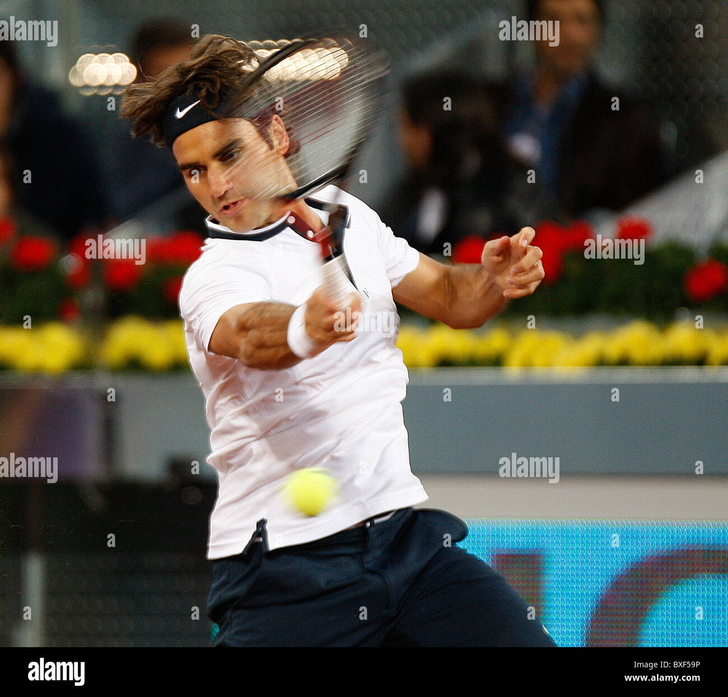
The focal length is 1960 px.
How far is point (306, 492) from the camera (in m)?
2.785
